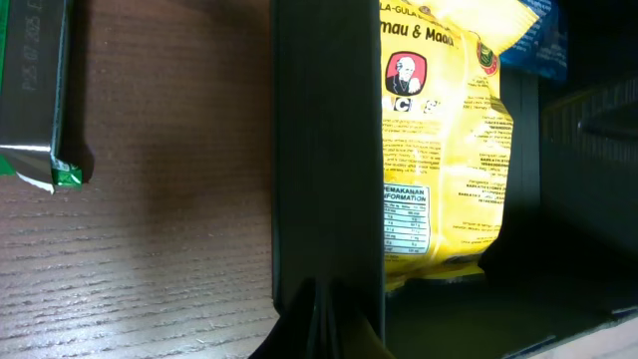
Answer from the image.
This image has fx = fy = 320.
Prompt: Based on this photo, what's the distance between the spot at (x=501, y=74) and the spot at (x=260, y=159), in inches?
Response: 6.8 inches

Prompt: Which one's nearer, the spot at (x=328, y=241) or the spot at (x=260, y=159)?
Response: The spot at (x=328, y=241)

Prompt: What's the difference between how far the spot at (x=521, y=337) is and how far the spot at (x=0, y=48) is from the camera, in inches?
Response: 1.3 inches

